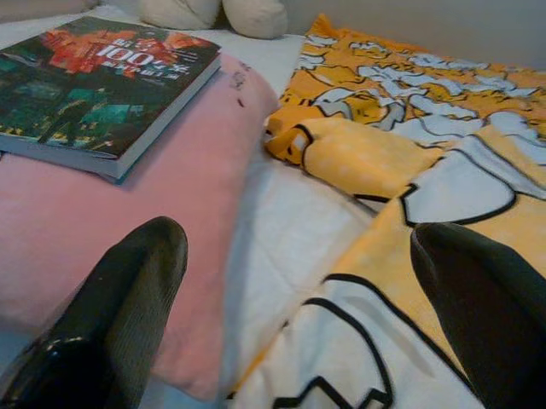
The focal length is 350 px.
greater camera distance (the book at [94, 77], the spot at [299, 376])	book at [94, 77]
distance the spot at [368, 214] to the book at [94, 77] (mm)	277
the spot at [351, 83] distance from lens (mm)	707
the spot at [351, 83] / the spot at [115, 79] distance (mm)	548
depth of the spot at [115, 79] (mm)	262
